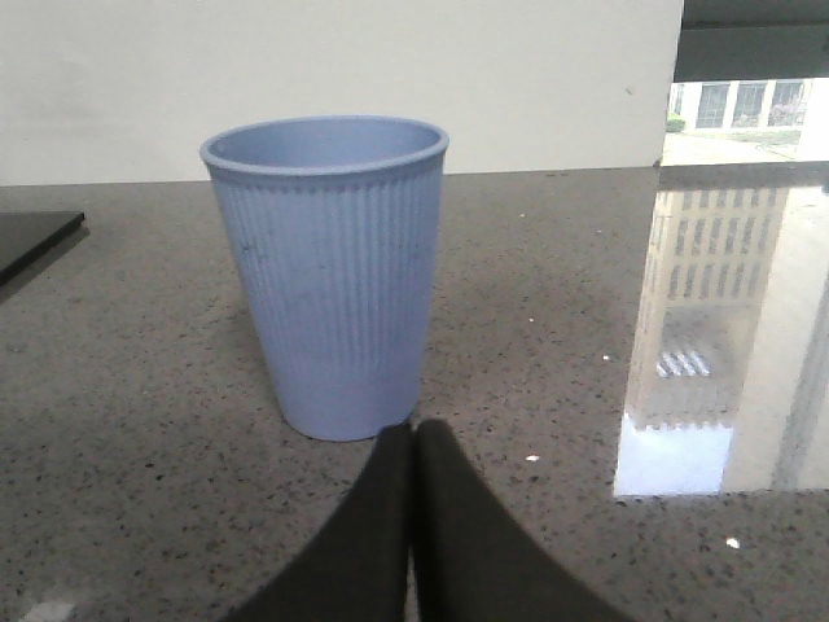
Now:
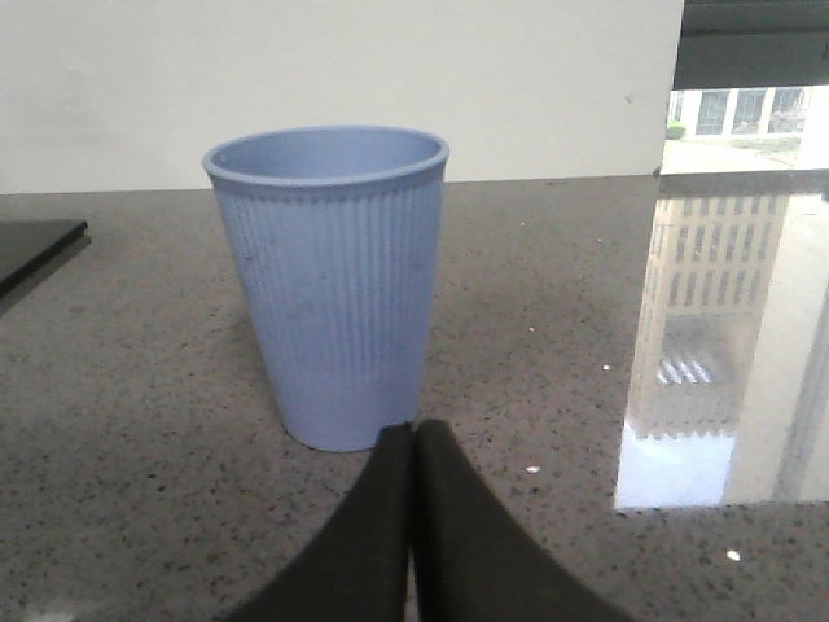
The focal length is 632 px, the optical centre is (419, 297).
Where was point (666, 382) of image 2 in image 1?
[665, 373]
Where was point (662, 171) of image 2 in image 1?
[662, 163]
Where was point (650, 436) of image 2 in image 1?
[649, 426]
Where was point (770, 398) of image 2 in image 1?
[769, 388]
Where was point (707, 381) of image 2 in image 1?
[707, 372]
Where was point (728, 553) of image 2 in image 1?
[728, 541]
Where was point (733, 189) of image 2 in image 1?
[733, 182]
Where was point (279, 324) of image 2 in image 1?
[277, 313]
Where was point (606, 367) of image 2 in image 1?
[606, 357]
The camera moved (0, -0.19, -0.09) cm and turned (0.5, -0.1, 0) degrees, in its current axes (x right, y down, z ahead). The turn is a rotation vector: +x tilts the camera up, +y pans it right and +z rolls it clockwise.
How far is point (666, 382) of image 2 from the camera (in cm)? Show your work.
In image 1: (665, 373)
Lens distortion: small
Without the rotation = (665, 373) rotated by (-0.5, 0.1, 0) degrees = (667, 379)
Disparity in y = 379 - 382 = -3 px, too small to triangulate
Depth by eye ≈ 27.6 cm
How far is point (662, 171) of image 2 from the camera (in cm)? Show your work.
In image 1: (662, 163)
Lens distortion: small
Without the rotation = (662, 163) rotated by (-0.5, 0.1, 0) degrees = (663, 169)
Disparity in y = 169 - 171 = -2 px, too small to triangulate
Depth by eye ≈ 57.1 cm
